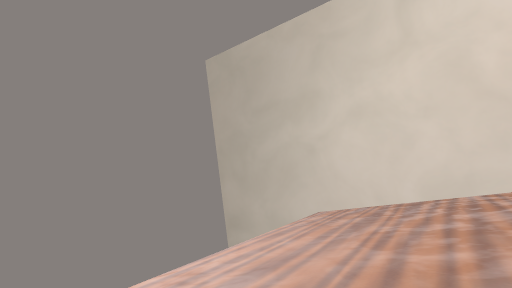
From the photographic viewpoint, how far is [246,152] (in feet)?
6.315

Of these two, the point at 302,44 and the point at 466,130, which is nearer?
the point at 466,130

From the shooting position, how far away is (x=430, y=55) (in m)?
1.405

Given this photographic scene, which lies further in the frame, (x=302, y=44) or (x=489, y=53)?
(x=302, y=44)

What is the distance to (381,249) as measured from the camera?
28.4 cm

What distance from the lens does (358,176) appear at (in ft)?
5.041

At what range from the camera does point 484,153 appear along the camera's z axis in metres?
1.266

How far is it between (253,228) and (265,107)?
80.5cm

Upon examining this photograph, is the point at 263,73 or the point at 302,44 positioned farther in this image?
the point at 263,73

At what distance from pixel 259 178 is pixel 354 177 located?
0.606 metres

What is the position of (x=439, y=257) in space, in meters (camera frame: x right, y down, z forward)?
(0.151, 0.093, 0.231)

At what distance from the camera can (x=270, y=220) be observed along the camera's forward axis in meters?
1.791

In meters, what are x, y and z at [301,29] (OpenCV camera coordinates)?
(0.289, -0.727, 1.783)

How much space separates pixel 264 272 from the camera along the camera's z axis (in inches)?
10.40

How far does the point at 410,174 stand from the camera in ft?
4.624

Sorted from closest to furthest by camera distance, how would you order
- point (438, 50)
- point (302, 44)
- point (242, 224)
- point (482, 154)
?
point (482, 154) < point (438, 50) < point (302, 44) < point (242, 224)

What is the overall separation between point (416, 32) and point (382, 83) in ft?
0.969

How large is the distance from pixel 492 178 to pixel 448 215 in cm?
112.1

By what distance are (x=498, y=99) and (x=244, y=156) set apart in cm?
137.5

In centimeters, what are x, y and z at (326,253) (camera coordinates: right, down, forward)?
(7.6, 11.7, 30.1)

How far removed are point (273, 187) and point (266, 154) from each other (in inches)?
8.61

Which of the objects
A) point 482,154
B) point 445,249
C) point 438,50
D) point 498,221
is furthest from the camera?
point 438,50

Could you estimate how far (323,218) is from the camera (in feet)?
2.030
